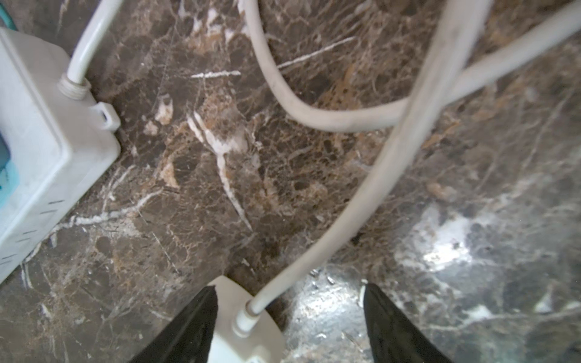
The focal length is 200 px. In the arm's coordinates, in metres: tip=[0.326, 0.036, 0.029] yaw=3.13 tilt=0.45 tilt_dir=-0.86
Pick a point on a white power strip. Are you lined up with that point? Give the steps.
White power strip: pixel (55, 131)
Where the gripper would land: (296, 276)
Offset right in the image ≈ -0.119 m
Offset up in the image ≈ 0.072 m
Image right, in the arm's axes = (cos(yaw), sin(yaw)) = (cos(3.13), sin(3.13)) = (-1.000, 0.012)
Image up, in the arm's axes = (-sin(yaw), cos(yaw)) = (-0.012, -1.000)
Move = offset right * image right + offset up * image up = -0.119 * (-1.000, 0.012) + 0.072 * (-0.012, -1.000) = (0.118, -0.073) m
New position = tip + move = (0.326, 0.036) + (0.118, -0.073) = (0.444, -0.037) m
Distance to move = sqrt(0.118^2 + (-0.073)^2) = 0.139 m
Lined up (within 0.02 m)? 0.139 >= 0.02, so no
